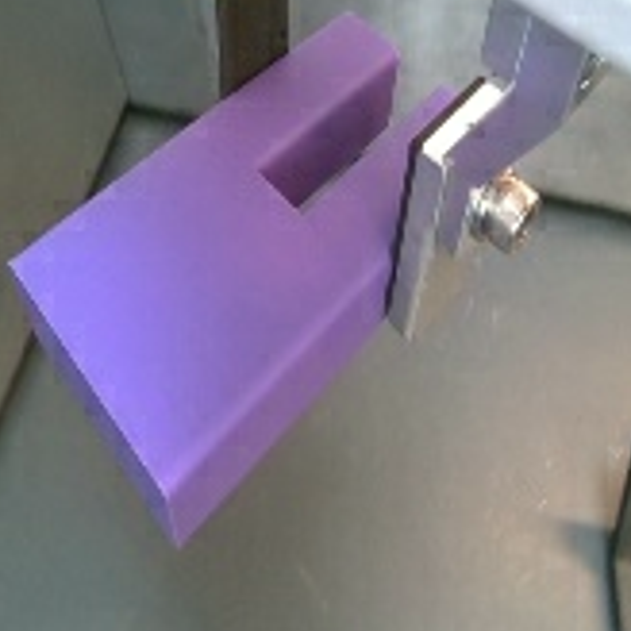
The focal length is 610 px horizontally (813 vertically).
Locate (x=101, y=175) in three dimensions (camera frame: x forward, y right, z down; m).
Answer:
(0.313, -0.113, -0.056)

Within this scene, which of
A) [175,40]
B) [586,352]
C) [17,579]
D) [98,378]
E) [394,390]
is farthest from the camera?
[175,40]

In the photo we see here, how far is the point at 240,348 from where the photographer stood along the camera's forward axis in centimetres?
12.3

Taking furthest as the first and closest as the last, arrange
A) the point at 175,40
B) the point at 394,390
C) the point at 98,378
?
1. the point at 175,40
2. the point at 394,390
3. the point at 98,378

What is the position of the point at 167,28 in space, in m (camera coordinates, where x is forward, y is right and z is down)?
(0.325, -0.081, -0.117)

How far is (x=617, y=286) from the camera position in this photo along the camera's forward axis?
0.310 meters

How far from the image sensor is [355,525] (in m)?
0.238

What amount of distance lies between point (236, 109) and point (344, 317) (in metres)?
0.054

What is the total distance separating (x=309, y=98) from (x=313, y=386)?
0.062 meters

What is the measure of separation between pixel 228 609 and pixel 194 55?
0.719 feet

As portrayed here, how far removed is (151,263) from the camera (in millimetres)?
131

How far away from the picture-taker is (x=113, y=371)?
0.117m

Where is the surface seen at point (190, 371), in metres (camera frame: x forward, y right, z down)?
(0.120, -0.025, 0.008)

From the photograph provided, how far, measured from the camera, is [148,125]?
0.333 metres

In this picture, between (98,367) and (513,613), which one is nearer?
(98,367)

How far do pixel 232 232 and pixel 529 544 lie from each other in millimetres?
169

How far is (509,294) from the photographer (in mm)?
301

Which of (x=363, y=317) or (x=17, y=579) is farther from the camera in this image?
(x=17, y=579)

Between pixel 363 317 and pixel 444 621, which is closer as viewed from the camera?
pixel 363 317

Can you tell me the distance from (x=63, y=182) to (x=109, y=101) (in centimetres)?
5.3

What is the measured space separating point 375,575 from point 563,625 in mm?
72

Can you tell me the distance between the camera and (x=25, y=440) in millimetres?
240

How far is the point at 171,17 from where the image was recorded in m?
0.325
